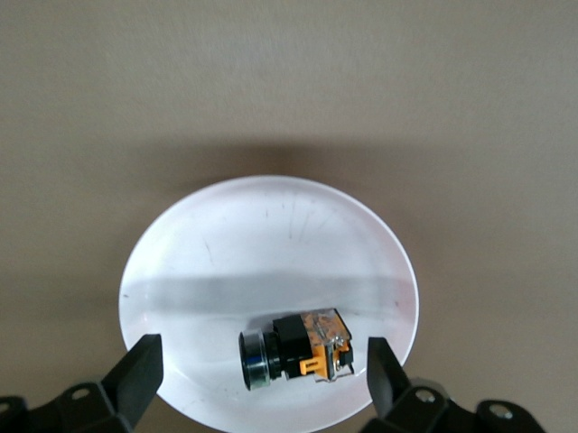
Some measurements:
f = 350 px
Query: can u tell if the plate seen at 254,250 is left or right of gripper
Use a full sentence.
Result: Relative to my fingers, the plate seen at 254,250 is on my left.
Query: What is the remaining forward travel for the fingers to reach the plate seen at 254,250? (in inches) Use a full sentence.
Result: Ignoring sideways offset, the plate seen at 254,250 is ahead of the fingertips along the tool axis by 2.4 in.
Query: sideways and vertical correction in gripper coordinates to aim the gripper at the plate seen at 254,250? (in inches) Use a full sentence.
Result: To line the gripper up with the plate seen at 254,250 in its own frame, it should move 0.5 in to the left and 1.3 in up.
